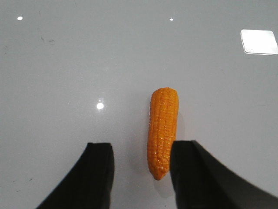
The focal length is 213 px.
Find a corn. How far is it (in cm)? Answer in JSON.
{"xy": [162, 130], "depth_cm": 29.5}
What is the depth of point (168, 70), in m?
0.406
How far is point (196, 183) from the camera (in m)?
0.083
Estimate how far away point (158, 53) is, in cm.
43.0
